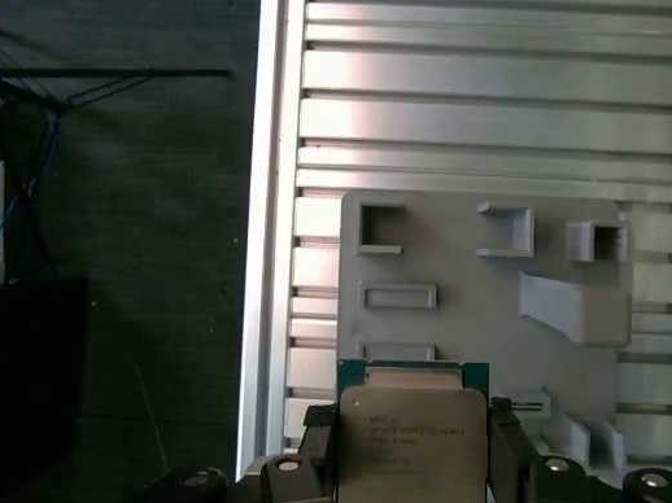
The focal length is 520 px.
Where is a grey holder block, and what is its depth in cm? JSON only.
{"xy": [592, 315], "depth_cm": 26.0}
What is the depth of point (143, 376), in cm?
126.1
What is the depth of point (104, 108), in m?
1.304
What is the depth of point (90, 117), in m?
1.303
